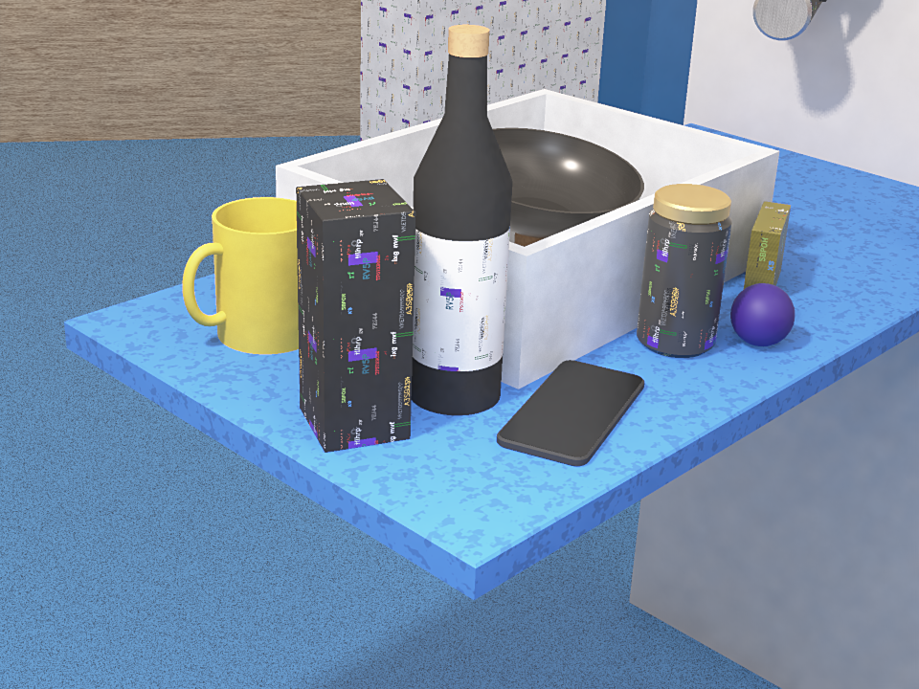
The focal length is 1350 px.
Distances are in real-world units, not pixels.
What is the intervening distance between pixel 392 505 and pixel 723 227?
1.279 feet

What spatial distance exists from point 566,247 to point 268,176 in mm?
3009

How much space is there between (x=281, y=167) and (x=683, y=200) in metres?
0.37

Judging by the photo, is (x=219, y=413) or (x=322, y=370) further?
(x=219, y=413)

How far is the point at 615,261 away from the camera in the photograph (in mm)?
1175

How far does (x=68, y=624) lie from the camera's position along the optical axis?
2.10 meters

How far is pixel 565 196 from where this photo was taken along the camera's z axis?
138.1 centimetres

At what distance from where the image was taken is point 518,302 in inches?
43.05

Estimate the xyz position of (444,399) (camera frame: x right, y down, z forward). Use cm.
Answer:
(-1.2, 4.4, 107.4)

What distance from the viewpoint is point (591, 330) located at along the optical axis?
3.878 ft

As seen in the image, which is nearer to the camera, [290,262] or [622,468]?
[622,468]

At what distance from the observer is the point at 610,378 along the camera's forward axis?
1130 mm

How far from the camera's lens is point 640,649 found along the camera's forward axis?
6.882 feet

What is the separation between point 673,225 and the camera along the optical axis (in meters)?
1.14

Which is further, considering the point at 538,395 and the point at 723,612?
the point at 723,612

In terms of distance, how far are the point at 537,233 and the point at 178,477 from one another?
55.67 inches

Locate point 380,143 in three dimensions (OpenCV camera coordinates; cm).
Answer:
(-7.8, -19.8, 132.4)
